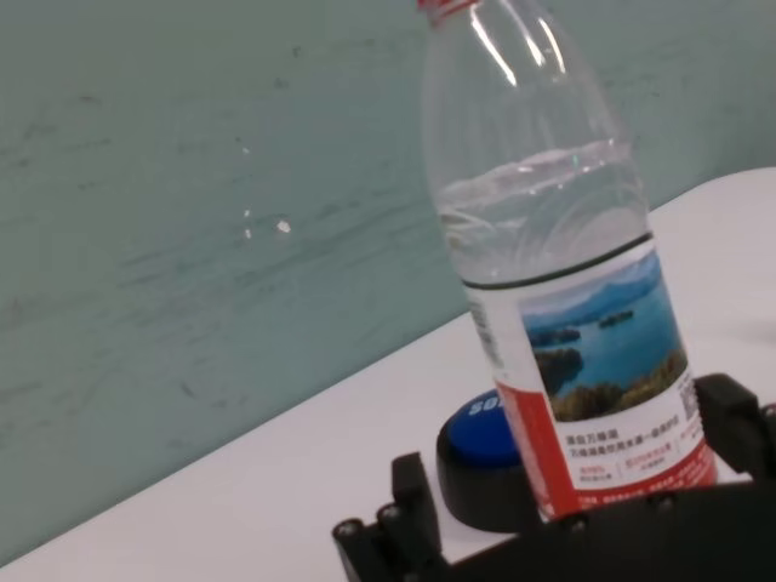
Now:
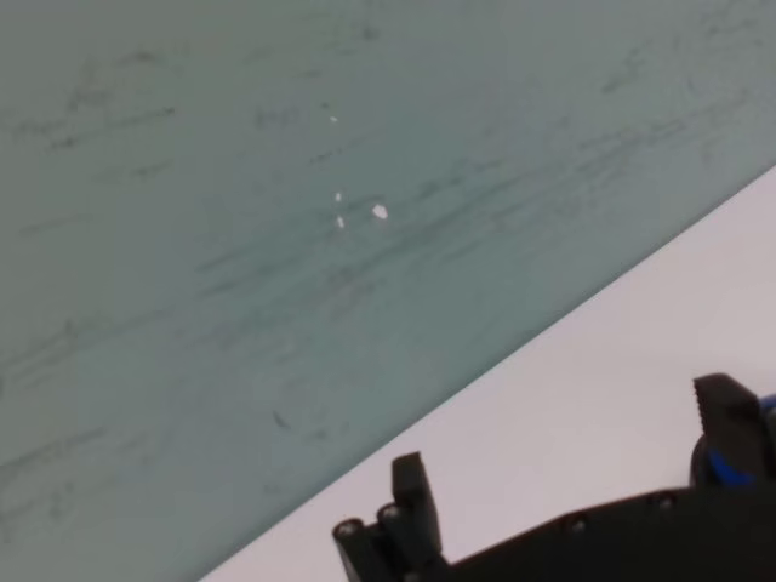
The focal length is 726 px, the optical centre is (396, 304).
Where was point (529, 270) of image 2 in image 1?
[418, 282]
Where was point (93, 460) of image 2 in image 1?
[28, 406]
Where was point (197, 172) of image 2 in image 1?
[125, 189]
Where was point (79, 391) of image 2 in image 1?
[20, 352]
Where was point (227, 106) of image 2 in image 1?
[154, 138]
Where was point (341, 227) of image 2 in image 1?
[248, 237]
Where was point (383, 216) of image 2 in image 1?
[286, 230]
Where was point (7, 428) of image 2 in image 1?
out of view
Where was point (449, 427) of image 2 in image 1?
[327, 405]
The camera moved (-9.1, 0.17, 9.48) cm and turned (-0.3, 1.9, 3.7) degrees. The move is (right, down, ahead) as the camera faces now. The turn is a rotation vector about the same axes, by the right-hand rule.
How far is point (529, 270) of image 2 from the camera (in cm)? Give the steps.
In image 1: (418, 282)
Lens distortion: small
With the camera's turn undone = (418, 282) rotated by (0.3, -1.9, -3.7) degrees = (392, 278)
Parallax in x = 392 - 529 = -137 px
Pixels from centre = 392 - 396 = -4 px
Depth = (focal length * move right - pixels from centre * move ahead) / parallax = (726 * (-9.1) - (-4) * 9.48) / (-137) = (-6606.6 - (-37.92)) / (-137) = -6568.68 / (-137) = 47.9 cm
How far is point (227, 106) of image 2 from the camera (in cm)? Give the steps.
In image 1: (154, 138)
Lens distortion: small
With the camera's turn undone = (154, 138) rotated by (0.3, -1.9, -3.7) degrees = (116, 149)
Parallax in x = 116 - 227 = -111 px
Pixels from centre = 116 - 396 = -280 px
Depth = (focal length * move right - pixels from centre * move ahead) / parallax = (726 * (-9.1) - (-280) * 9.48) / (-111) = (-6606.6 - (-2654.4)) / (-111) = -3952.2 / (-111) = 35.6 cm
